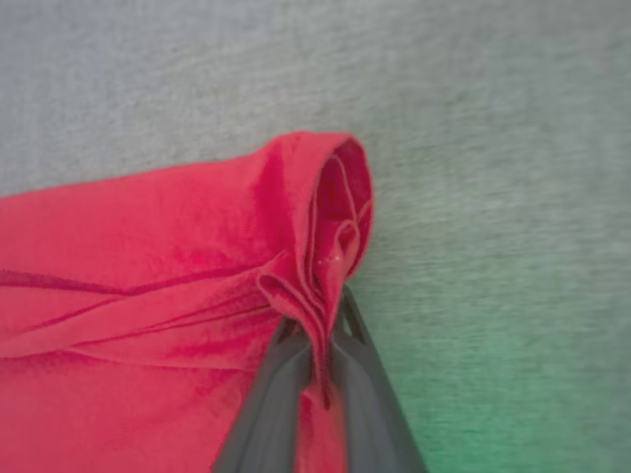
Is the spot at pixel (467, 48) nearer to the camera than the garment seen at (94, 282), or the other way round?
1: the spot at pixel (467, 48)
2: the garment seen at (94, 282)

1

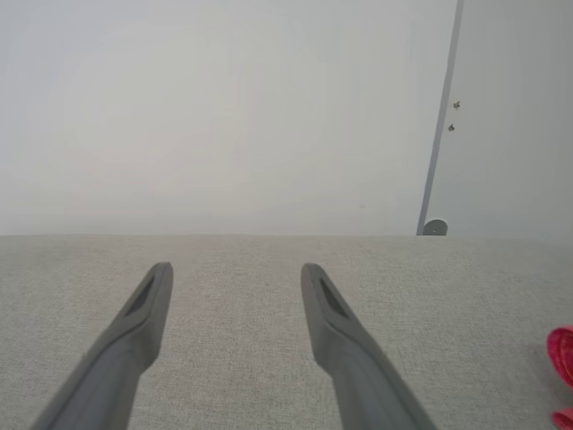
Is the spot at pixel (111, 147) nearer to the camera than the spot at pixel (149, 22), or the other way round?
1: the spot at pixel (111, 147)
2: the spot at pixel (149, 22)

2

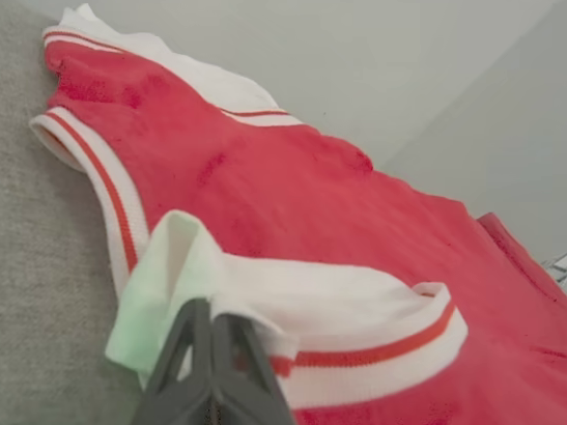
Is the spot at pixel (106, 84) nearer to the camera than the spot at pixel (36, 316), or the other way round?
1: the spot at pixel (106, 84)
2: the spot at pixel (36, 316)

2

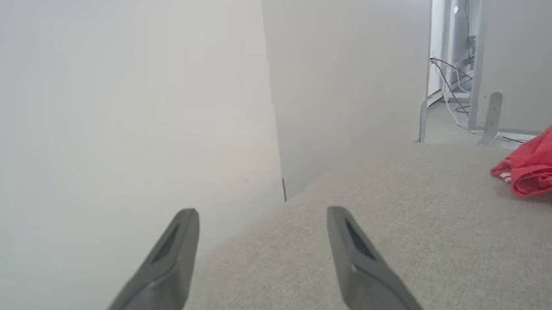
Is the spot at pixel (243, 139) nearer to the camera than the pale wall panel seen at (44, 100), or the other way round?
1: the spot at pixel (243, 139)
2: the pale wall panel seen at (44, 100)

2

